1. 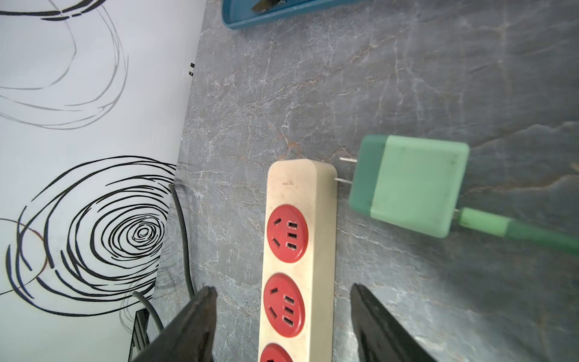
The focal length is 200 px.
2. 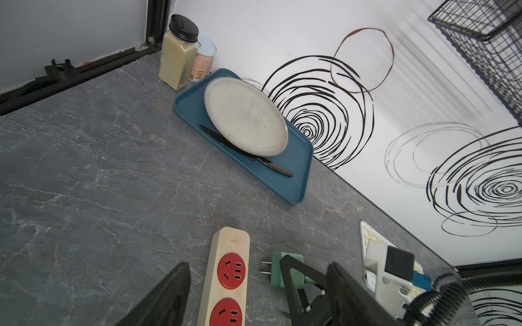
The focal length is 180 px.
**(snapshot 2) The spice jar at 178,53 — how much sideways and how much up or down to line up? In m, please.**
Left: 0.132 m, up: 0.106 m.

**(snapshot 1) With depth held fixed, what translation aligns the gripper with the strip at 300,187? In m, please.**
Right: 0.010 m, up: 0.024 m.

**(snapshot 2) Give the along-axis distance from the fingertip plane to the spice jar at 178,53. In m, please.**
0.279 m.

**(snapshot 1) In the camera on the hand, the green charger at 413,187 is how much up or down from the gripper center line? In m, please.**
Up: 0.043 m.

